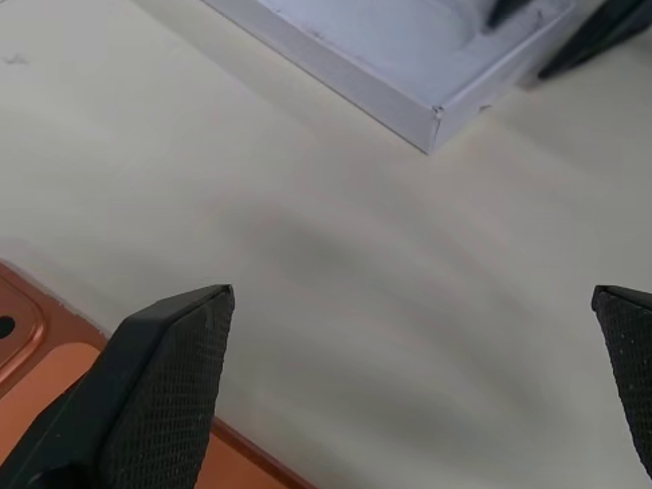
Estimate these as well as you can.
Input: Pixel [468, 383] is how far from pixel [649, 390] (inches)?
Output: Approximately 2.6 in.
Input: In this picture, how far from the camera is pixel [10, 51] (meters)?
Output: Pixel [10, 51] sits about 0.235 m away.
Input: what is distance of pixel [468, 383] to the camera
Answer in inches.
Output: It's roughly 5.6 in from the lens.
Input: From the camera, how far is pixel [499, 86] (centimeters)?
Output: Its depth is about 20.1 cm.
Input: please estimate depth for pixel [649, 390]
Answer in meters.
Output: Close to 0.079 m.
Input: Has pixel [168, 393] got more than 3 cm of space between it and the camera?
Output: Yes.
